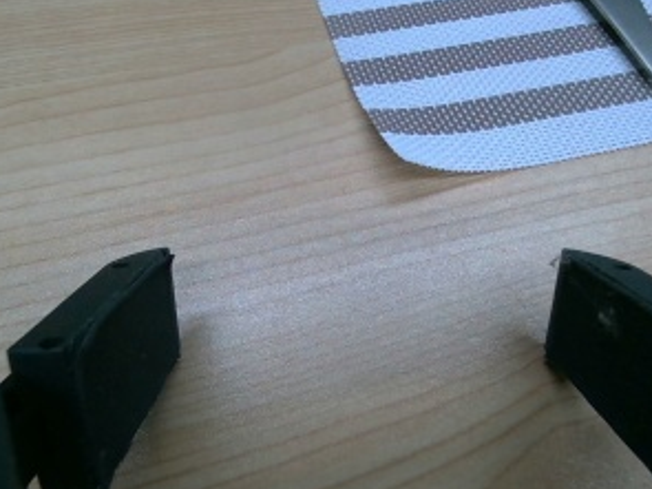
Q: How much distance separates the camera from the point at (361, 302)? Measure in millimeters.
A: 108
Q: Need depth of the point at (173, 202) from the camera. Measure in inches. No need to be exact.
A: 5
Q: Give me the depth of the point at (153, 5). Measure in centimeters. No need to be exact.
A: 16
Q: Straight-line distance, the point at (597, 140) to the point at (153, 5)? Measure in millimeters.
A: 141
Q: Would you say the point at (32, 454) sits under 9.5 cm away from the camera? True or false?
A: true
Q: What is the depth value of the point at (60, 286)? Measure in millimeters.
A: 108
